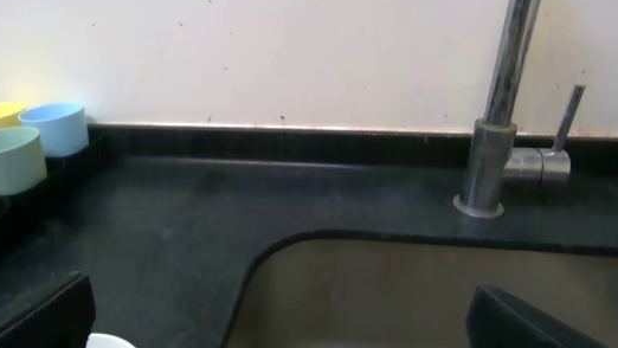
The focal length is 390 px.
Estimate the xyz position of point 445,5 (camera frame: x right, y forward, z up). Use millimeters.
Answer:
(149, 429, 185)

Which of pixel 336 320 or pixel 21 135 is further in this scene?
pixel 21 135

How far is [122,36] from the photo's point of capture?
472 mm

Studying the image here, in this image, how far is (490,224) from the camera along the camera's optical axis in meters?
0.393

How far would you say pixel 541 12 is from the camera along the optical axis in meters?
0.431

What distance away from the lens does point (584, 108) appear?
1.558 ft

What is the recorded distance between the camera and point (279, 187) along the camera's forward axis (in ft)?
1.517

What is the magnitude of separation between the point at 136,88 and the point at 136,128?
2.14 inches

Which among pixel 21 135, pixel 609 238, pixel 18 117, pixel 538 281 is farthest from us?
pixel 18 117

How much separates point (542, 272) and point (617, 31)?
0.287 m

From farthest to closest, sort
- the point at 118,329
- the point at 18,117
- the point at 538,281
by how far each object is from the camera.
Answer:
the point at 18,117
the point at 538,281
the point at 118,329

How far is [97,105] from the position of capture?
1.708 feet

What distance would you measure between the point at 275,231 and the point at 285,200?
56 mm

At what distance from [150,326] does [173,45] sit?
337 mm

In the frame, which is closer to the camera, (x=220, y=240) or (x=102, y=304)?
(x=102, y=304)

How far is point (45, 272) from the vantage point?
33.5 cm

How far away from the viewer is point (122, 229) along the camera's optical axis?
15.50 inches

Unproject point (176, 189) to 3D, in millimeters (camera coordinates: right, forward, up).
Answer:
(-160, 460, -19)

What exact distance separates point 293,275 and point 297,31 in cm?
28.0

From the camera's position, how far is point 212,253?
35.8 cm

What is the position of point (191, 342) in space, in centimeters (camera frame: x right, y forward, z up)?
(-8.3, 26.9, -11.9)

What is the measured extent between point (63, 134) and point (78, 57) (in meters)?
0.112

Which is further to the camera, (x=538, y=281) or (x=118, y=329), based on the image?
(x=538, y=281)
